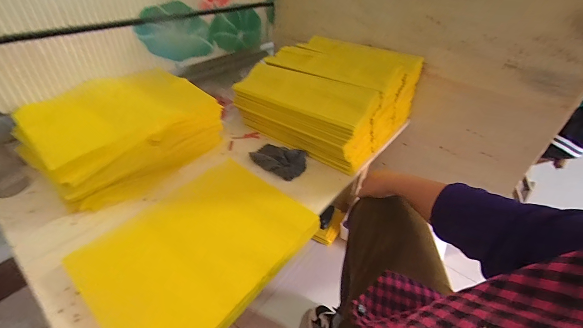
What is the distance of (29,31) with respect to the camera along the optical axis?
583 millimetres

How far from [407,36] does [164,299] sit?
98.9cm

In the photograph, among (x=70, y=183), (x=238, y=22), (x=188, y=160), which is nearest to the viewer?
(x=70, y=183)

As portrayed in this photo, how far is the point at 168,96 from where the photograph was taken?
0.643 metres

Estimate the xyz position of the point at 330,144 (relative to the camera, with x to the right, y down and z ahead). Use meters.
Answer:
(0.095, -0.047, 0.661)

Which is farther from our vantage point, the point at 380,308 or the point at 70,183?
the point at 70,183

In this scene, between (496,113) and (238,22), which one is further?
(238,22)

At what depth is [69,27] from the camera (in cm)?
63.4

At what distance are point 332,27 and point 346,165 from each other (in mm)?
676

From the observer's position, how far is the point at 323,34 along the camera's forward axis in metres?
1.112

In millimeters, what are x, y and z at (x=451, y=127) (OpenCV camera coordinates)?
(522, -120, 889)

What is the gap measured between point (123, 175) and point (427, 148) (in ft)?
3.030

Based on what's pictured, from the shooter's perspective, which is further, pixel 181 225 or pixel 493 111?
pixel 493 111

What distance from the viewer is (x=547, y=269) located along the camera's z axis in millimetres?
210

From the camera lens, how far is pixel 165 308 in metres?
0.409

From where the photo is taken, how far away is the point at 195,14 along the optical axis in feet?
2.835

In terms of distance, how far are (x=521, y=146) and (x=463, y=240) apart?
60.6 centimetres

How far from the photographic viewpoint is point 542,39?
0.703m

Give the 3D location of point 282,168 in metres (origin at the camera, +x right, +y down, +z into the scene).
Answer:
(-0.023, 0.011, 0.668)

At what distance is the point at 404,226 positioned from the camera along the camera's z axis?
1.771ft

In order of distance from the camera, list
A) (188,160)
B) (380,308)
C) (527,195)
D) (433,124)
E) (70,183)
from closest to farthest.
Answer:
(380,308)
(70,183)
(188,160)
(433,124)
(527,195)

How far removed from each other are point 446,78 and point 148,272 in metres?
0.918

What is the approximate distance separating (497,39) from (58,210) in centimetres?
117.6
